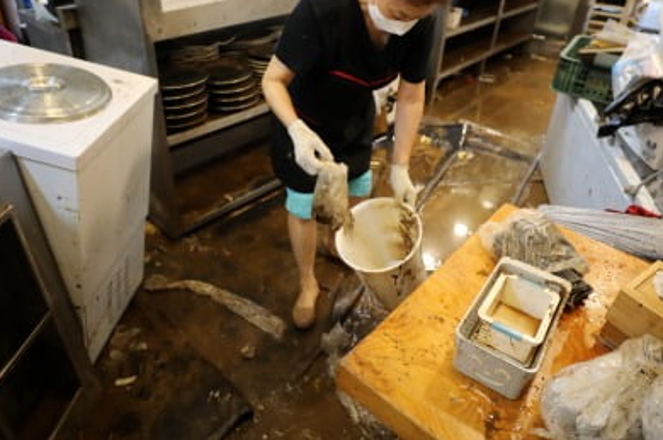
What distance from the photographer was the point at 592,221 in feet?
4.37

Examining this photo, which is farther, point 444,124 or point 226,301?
point 444,124

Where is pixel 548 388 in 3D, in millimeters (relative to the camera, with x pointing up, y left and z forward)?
(-255, -330, 767)

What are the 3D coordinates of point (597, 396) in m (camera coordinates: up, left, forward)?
(-0.25, -0.37, 0.71)

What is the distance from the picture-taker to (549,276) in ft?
3.13

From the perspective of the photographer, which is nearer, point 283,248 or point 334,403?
point 334,403

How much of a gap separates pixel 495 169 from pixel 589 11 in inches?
117

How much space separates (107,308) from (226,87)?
1212 mm

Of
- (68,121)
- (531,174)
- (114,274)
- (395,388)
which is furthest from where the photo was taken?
(531,174)

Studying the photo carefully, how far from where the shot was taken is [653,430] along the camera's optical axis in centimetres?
66

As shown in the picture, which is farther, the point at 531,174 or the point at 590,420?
the point at 531,174

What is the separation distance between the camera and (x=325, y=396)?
68.5 inches

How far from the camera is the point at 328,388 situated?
1.77 m

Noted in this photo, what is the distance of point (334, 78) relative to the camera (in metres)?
1.49

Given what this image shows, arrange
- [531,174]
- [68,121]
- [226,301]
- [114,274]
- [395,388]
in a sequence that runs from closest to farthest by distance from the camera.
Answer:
[395,388]
[68,121]
[114,274]
[226,301]
[531,174]

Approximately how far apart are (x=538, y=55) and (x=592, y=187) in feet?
11.7

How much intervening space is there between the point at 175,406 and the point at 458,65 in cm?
354

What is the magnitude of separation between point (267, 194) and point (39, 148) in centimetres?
165

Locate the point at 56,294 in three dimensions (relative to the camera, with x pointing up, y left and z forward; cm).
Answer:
(-22, 82, 134)

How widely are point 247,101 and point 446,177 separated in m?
1.35

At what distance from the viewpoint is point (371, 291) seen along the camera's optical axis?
1.57 meters

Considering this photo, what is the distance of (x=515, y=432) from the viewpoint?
2.65ft

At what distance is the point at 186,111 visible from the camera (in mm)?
2145
